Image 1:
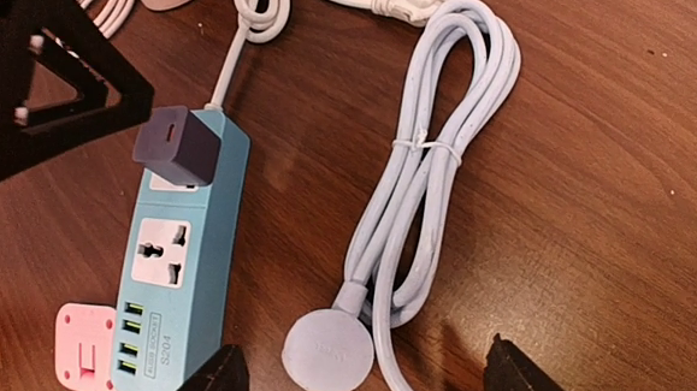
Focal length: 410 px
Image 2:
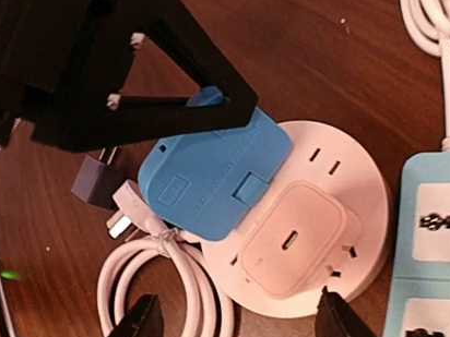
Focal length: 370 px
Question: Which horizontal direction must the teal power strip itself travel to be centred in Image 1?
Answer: right

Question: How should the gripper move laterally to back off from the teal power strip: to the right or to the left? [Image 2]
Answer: left

